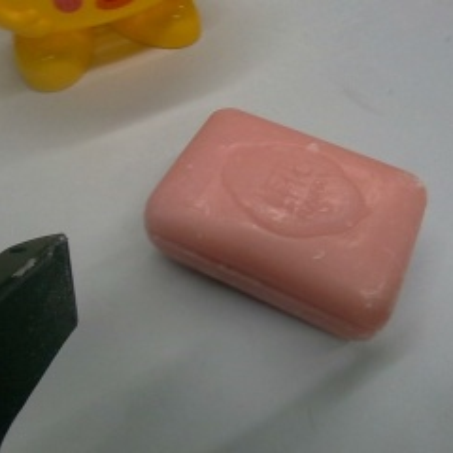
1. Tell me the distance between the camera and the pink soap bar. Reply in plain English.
The camera is 11.6 cm from the pink soap bar.
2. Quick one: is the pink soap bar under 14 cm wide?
yep
